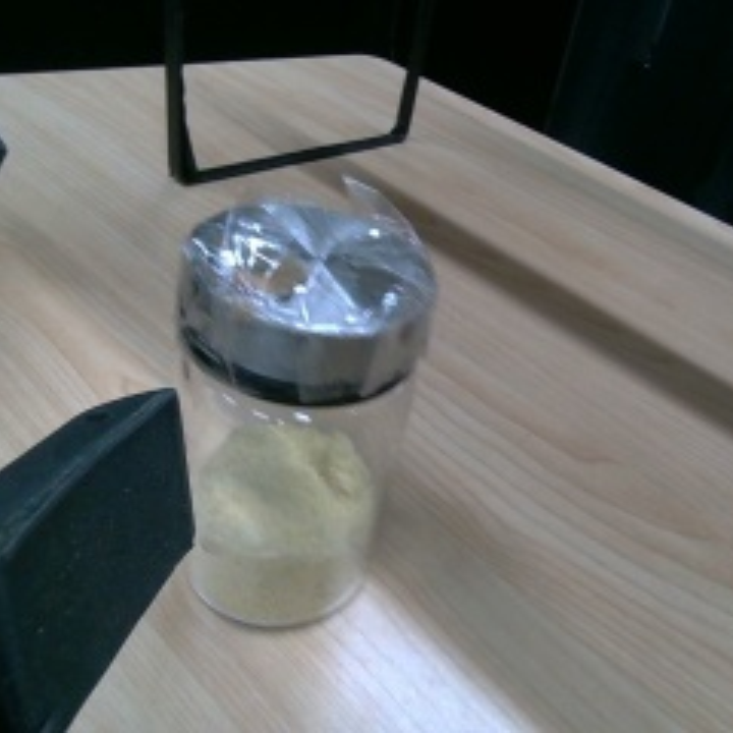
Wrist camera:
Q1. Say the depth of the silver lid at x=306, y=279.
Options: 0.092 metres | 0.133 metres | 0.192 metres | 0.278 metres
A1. 0.133 metres

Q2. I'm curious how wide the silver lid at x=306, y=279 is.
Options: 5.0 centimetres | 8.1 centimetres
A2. 5.0 centimetres

